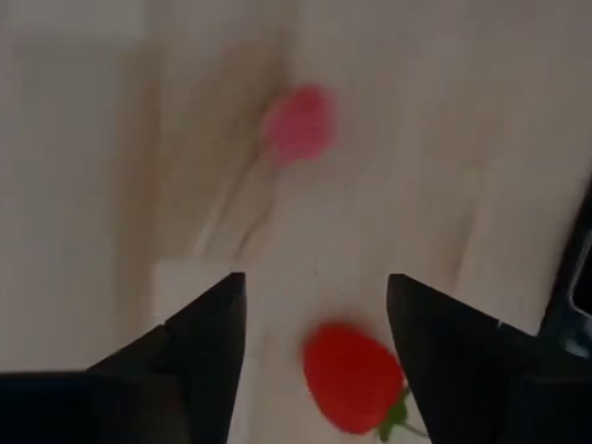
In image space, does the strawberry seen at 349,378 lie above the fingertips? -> no
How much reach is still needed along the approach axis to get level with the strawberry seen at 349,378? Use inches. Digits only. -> 1.3
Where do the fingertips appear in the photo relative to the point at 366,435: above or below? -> above
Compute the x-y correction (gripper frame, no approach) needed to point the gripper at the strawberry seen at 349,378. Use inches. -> right by 0.7, down by 2.3
